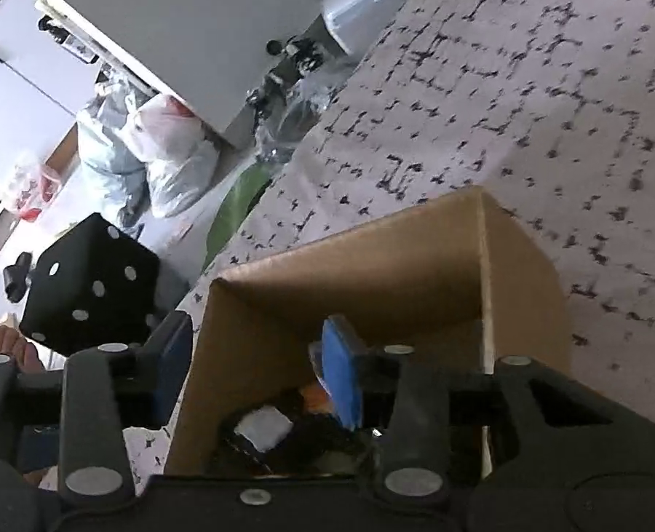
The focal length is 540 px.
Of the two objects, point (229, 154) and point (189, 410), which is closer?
point (189, 410)

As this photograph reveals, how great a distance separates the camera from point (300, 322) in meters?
0.29

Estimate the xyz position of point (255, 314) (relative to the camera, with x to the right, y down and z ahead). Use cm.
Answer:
(-3.8, 2.6, 28.9)

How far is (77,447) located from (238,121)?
52.79 inches

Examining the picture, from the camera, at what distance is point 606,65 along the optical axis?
0.28 metres

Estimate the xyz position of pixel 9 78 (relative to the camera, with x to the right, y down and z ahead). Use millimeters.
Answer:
(-1348, -775, 1927)

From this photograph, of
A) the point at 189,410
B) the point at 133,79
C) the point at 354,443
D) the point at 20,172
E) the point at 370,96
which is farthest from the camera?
the point at 20,172

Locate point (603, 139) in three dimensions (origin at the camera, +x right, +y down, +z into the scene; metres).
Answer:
(0.154, -0.064, 0.266)

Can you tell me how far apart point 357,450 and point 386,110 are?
0.25 metres

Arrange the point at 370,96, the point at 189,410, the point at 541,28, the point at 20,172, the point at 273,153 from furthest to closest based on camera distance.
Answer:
the point at 20,172 → the point at 273,153 → the point at 370,96 → the point at 541,28 → the point at 189,410

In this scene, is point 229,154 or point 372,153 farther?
point 229,154

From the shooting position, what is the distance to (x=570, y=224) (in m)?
0.26

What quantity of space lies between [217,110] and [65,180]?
1148 millimetres

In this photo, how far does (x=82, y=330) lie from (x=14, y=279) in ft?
3.24

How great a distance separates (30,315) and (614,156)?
1.26 metres

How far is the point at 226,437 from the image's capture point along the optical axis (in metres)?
0.24

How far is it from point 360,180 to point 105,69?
4.587ft

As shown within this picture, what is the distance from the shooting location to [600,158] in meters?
0.26

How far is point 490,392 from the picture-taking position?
0.289 ft

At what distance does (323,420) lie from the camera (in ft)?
0.75

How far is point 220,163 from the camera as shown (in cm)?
137.9

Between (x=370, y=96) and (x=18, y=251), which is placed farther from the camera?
(x=18, y=251)

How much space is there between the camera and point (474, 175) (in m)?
0.31
